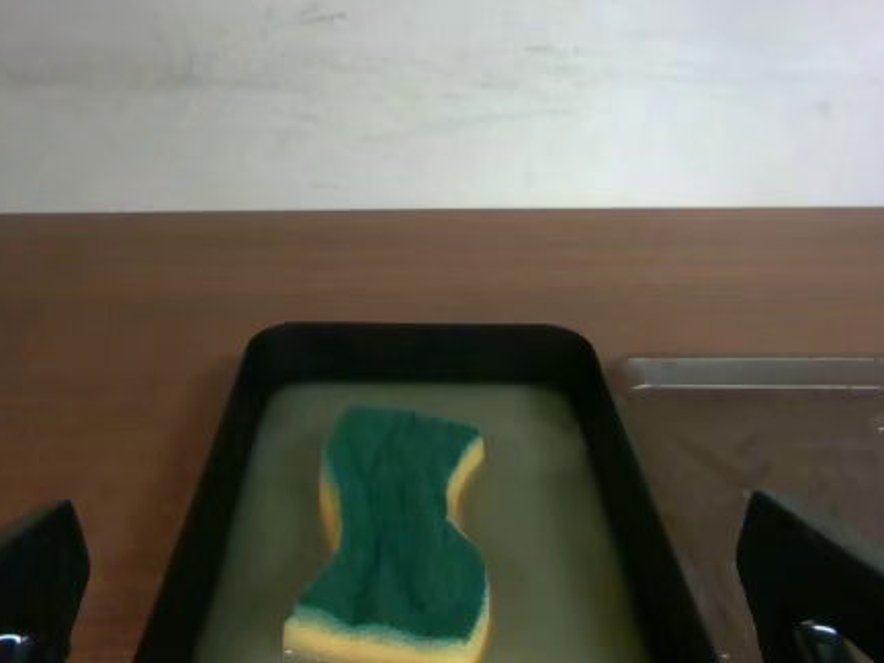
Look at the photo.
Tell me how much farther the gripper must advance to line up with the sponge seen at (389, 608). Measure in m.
0.091 m.
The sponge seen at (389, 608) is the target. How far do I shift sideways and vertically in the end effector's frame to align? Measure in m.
0.009 m left and 0.131 m down.
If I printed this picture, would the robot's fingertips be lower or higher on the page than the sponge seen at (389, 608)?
Higher.
